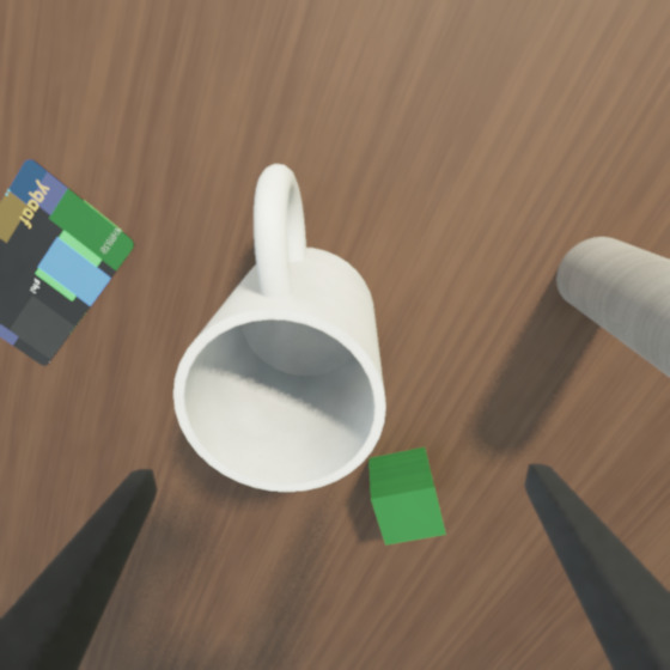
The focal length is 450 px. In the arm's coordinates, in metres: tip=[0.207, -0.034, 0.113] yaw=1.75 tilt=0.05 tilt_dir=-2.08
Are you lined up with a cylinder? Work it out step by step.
Cylinder: at (621, 294)
Going straight down, the gripper lands at: (347, 296)
Gap right in the image: about 0.094 m
Gap up in the image: about 0.015 m
Image right, in the arm's axes = (cos(yaw), sin(yaw)) = (cos(1.75), sin(1.75)) = (-0.178, 0.984)
Image up, in the arm's axes = (-sin(yaw), cos(yaw)) = (-0.984, -0.178)
Move = gap right * image right + gap up * image up = 0.094 * (-0.178, 0.984) + 0.015 * (-0.984, -0.178) = (-0.031, 0.090) m
Target = tip + move = (0.207, -0.034) + (-0.031, 0.090) = (0.176, 0.056) m
Distance to move = sqrt((-0.031)^2 + 0.090^2) = 0.095 m
Lined up (within 0.02 m)? 0.095 >= 0.02, so no
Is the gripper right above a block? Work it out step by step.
Block: at (404, 497)
Going straight down, the gripper lands at: (347, 296)
Gap right in the image: about 0.027 m
Gap up in the image: about -0.091 m
Image right, in the arm's axes = (cos(yaw), sin(yaw)) = (cos(1.75), sin(1.75)) = (-0.178, 0.984)
Image up, in the arm's axes = (-sin(yaw), cos(yaw)) = (-0.984, -0.178)
Move = gap right * image right + gap up * image up = 0.027 * (-0.178, 0.984) + (-0.091) * (-0.984, -0.178) = (0.085, 0.043) m
Target = tip + move = (0.207, -0.034) + (0.085, 0.043) = (0.292, 0.009) m
Distance to move = sqrt(0.085^2 + 0.043^2) = 0.095 m
Lined up (within 0.02 m)? 0.095 >= 0.02, so no
